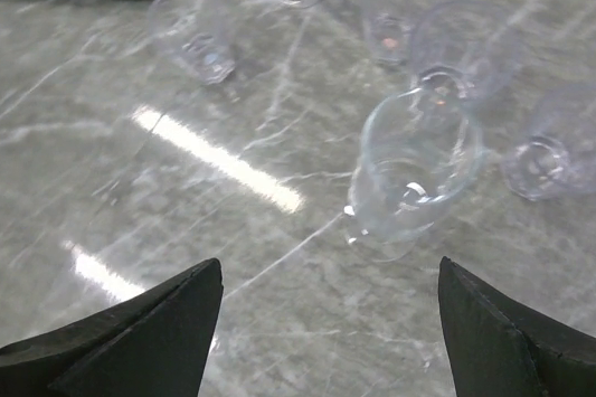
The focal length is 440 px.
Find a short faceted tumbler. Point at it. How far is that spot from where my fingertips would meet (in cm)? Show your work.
Where the fingertips would meet: at (326, 270), depth ≈ 14.9 cm
Short faceted tumbler: at (582, 145), depth ≈ 41.6 cm
Forward = object depth − fingertip depth = 41.6 − 14.9 = 26.7 cm
Right of the fingertips ≈ 23.3 cm
Down from the fingertips ≈ -8.5 cm
Straight-line distance = √(forward² + right² + down²) = √(26.7² + 23.3² + (-8.5)²) = 36.4 cm
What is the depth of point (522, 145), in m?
0.417
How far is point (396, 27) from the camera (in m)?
0.435
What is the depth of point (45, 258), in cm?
41.3
